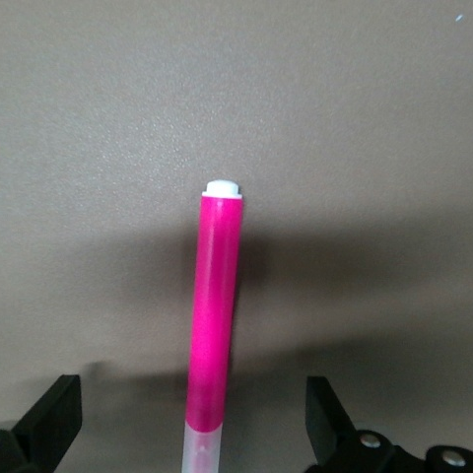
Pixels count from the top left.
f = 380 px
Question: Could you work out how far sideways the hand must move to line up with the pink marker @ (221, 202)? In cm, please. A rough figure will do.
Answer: right 1 cm

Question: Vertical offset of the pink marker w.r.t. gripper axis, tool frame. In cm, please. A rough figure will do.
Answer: up 8 cm

